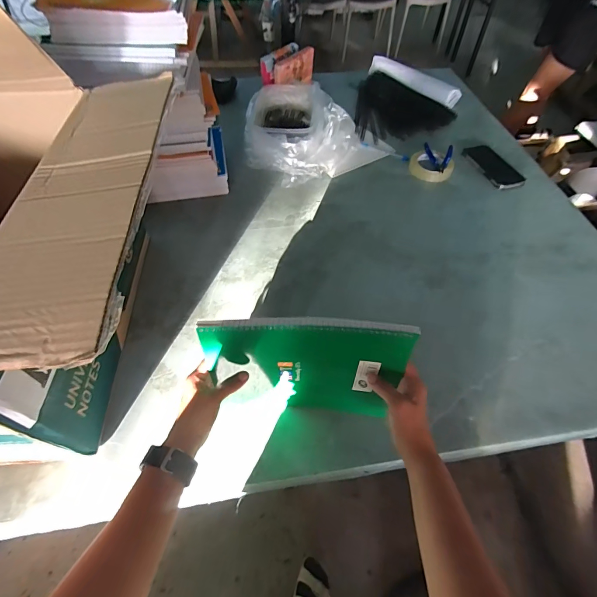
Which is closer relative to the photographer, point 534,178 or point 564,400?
point 564,400

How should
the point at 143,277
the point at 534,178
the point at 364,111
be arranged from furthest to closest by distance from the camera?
the point at 364,111 → the point at 534,178 → the point at 143,277

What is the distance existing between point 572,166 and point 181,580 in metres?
1.904

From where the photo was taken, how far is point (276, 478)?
472mm

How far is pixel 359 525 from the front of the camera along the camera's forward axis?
1196 millimetres

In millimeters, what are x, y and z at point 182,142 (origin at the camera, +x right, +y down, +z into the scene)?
(-228, -307, 667)

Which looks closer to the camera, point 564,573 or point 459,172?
point 459,172

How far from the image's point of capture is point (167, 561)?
1054 mm

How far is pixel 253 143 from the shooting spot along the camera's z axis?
84.3cm

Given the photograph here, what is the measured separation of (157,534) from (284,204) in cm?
64.8

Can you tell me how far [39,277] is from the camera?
27.8 cm

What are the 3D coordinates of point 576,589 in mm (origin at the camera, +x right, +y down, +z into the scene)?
(861, 903, 1053)

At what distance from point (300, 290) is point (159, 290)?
26.7 centimetres

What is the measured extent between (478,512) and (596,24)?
2230 millimetres

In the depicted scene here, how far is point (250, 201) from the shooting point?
79.3 cm

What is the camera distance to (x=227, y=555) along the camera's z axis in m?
1.088

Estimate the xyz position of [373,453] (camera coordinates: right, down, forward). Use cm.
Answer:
(10.6, 21.9, 48.0)

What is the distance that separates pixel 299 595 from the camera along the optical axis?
100.8cm

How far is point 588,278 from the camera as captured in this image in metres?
0.650

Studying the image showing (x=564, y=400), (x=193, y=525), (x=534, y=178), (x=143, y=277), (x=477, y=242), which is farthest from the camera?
(x=193, y=525)

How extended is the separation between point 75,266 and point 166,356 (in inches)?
12.49

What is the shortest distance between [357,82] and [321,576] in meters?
1.535

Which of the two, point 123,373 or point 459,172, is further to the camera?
point 459,172
